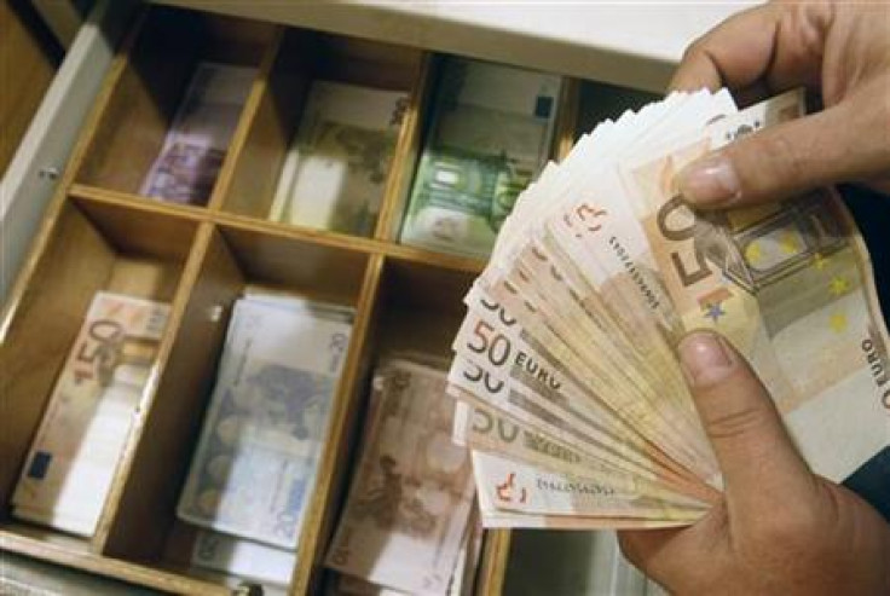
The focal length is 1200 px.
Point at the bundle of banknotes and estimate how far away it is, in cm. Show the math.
Pixel: (264, 433)
Edges: (230, 573), (298, 298)
Span in the image = sqrt((298 - 230)**2 + (573 - 298)**2) = 283 px
True span ~ 13.0 cm
Distance = focal length * true span / span in the image = 1200 * 13.0 / 283 = 55.1 cm
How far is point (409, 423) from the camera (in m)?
0.543
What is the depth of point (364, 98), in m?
0.629
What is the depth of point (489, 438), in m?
0.383
